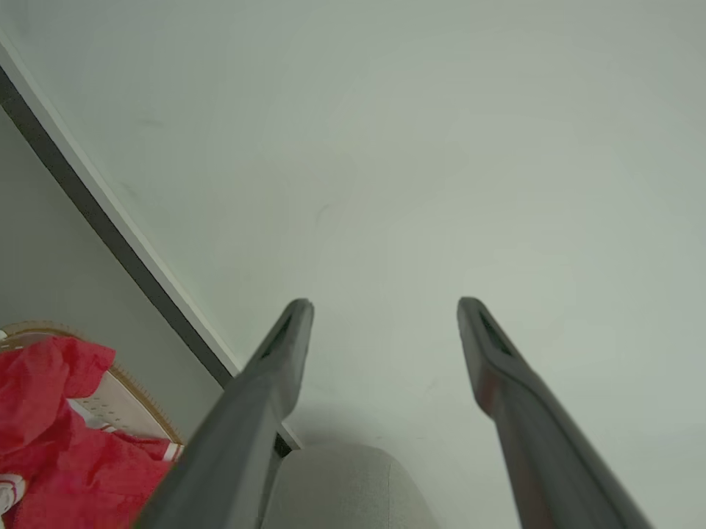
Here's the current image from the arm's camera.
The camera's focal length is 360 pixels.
Can you tell how far the bare white wall at [494, 146] is from the camera?
Answer: approximately 50.3 centimeters
How far is pixel [296, 452] from me, looking through this camera?
Answer: approximately 72.2 centimeters
please estimate depth for pixel [400, 51]
Answer: approximately 45.9 centimeters
whats closer to the camera pixel [120, 244] or pixel [28, 506]
Answer: pixel [28, 506]
